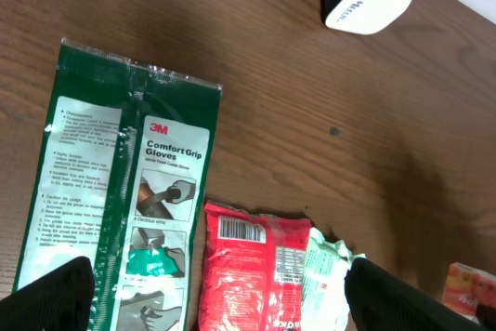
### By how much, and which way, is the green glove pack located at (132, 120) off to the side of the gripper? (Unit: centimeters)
7.2cm to the left.

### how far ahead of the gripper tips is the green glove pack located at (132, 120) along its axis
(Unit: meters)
0.174m.

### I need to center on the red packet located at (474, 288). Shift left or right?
Right.

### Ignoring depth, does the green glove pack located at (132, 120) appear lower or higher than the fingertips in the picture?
Higher.

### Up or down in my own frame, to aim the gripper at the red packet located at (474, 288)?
Down.

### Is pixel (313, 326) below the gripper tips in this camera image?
Yes.

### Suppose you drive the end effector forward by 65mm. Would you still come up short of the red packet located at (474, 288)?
Yes.

